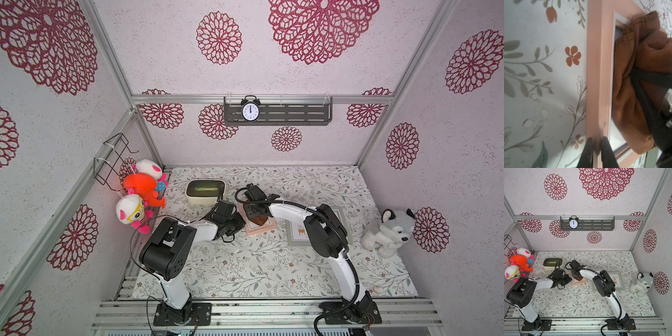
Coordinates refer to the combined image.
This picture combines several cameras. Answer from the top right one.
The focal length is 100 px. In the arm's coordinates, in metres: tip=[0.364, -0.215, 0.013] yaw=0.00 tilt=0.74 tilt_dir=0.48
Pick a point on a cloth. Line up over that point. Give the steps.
Cloth: at (648, 53)
Where the gripper would land: (590, 133)
Offset right in the image ≈ 0.049 m
Offset up in the image ≈ 0.080 m
Image right, in the arm's axes = (cos(yaw), sin(yaw)) = (cos(0.00), sin(0.00)) = (1.000, 0.000)
Image up, in the arm's axes = (-sin(yaw), cos(yaw)) = (0.000, 1.000)
Move = offset right * image right + offset up * image up = 0.049 * (1.000, 0.000) + 0.080 * (0.000, 1.000) = (0.049, 0.080) m
New position = tip + move = (0.364, -0.215) + (0.049, 0.080) = (0.413, -0.135) m
Length of the move = sqrt(0.049^2 + 0.080^2) = 0.094 m
Lined up to begin with (within 0.02 m)? 0.094 >= 0.02, so no
